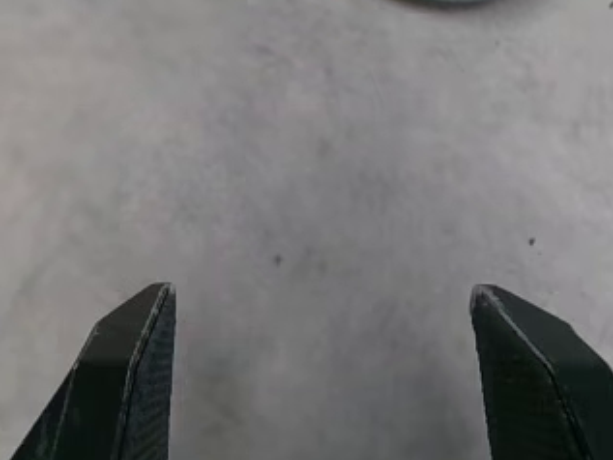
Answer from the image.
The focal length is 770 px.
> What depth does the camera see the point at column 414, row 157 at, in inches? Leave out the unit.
6.9
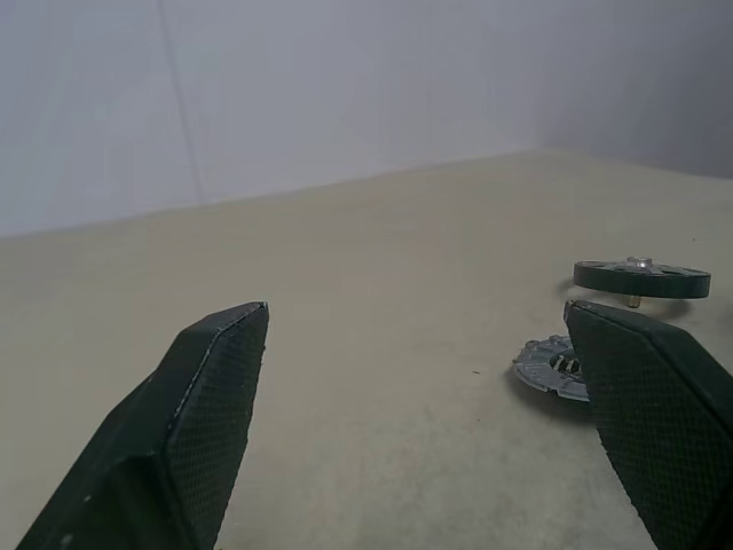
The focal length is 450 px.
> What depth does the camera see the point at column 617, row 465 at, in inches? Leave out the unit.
3.2
